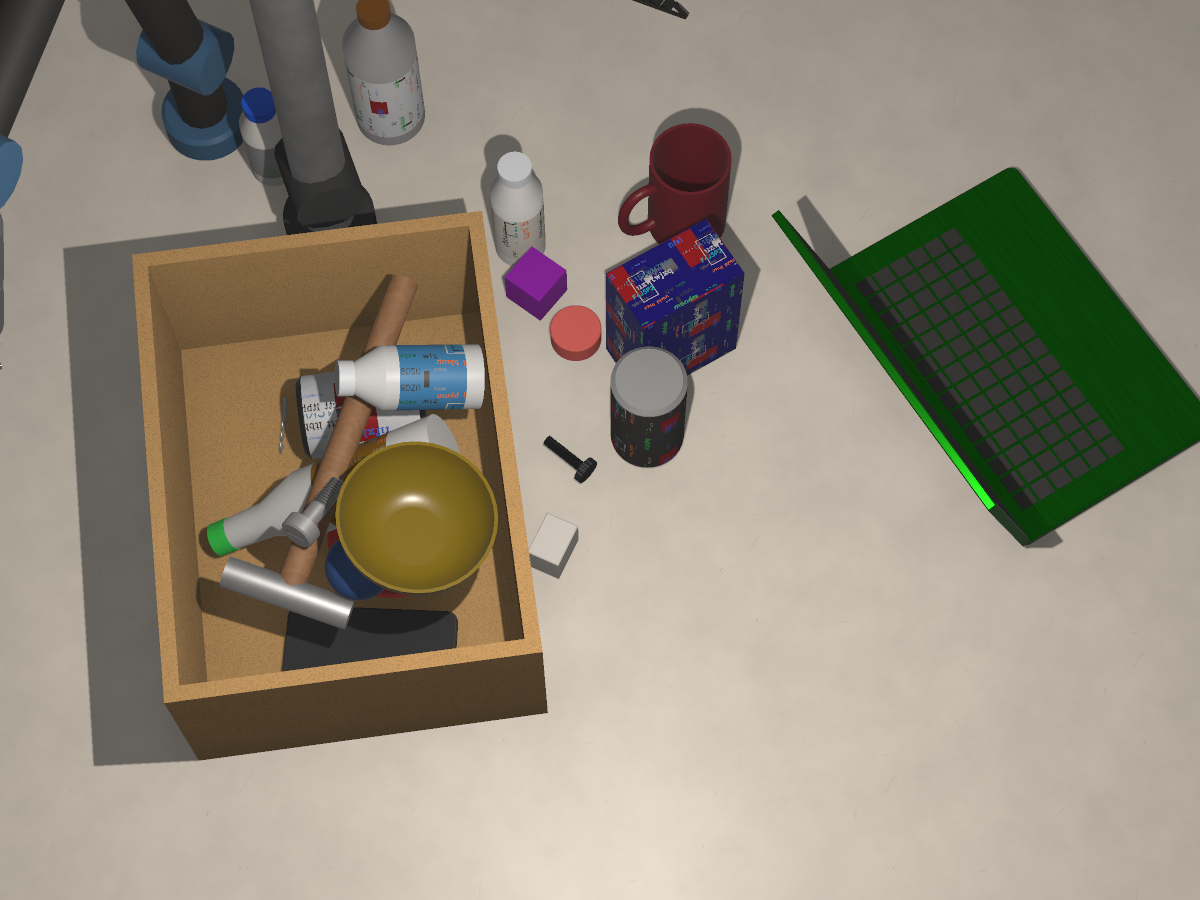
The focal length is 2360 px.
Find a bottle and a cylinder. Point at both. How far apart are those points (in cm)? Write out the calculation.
Bottle: pixel (415, 377), depth ≈ 196.8 cm
Cylinder: pixel (575, 333), depth ≈ 214.1 cm
Gap across the image ≈ 13.9 cm
Depth gap = 214.1 - 196.8 = 17.3 cm
Straight-line distance = √(gap across the image² + depth gap²) = √(13.9² + 17.3²) = 22.2 cm
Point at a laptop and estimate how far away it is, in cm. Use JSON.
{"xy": [1014, 354], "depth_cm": 214.2}
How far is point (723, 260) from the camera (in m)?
2.023
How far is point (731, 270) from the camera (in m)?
2.019
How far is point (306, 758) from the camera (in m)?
2.012
